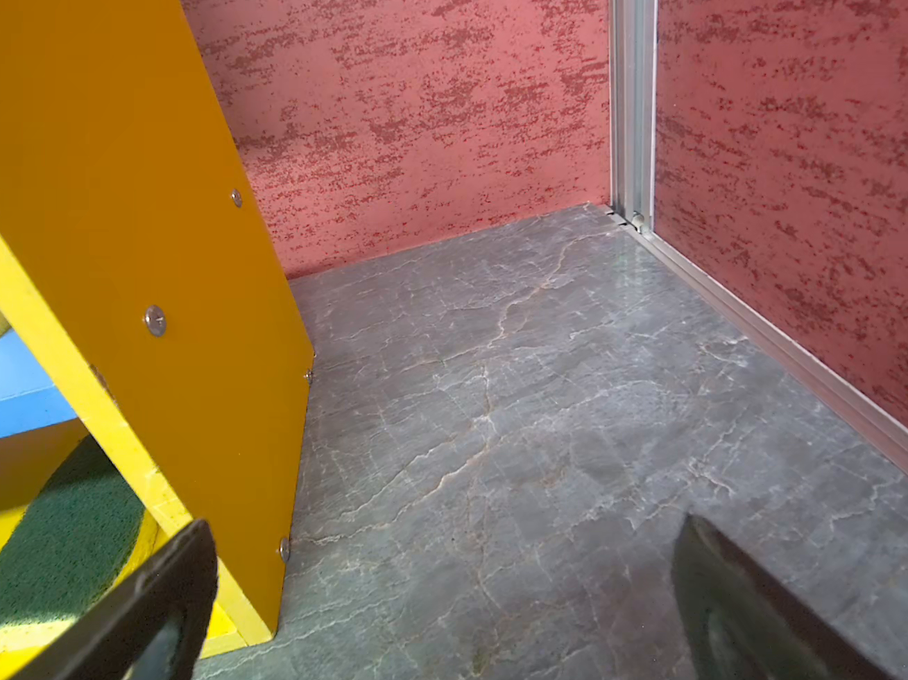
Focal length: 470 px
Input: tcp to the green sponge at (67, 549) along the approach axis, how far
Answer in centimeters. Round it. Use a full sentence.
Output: Ignoring sideways offset, the green sponge at (67, 549) is ahead of the fingertips along the gripper's pointing direction by 8 cm.
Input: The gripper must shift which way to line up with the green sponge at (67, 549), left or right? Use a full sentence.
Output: To reach the green sponge at (67, 549), the hand has to go left.
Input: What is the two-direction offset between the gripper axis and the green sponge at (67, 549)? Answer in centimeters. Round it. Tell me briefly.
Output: Move the gripper 18 cm left and 12 cm down.
